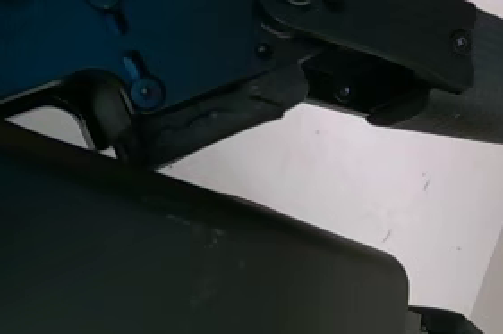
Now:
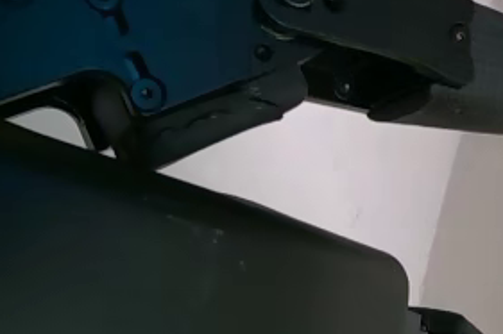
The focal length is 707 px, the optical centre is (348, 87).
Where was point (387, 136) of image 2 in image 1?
hidden
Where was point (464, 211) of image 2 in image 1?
out of view
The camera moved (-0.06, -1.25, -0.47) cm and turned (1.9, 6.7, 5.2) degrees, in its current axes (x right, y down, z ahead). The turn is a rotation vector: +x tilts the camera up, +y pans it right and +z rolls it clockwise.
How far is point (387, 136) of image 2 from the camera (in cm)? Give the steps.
Match in image 1: hidden, so can't triangulate
Depth: about 54.5 cm
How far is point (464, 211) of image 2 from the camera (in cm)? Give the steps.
Match in image 1: out of view, so can't triangulate
Depth: about 72.5 cm
